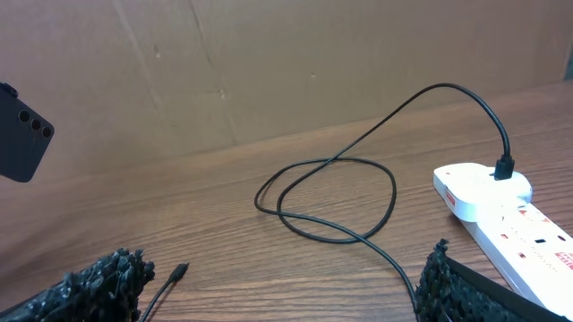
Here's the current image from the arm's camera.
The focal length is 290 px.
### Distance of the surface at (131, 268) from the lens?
8.7 centimeters

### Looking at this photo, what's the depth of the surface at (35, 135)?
33.0 centimeters

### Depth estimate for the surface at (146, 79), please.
60.0 centimeters

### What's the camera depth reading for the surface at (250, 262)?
34.1 centimeters

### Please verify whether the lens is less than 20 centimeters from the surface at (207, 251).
no

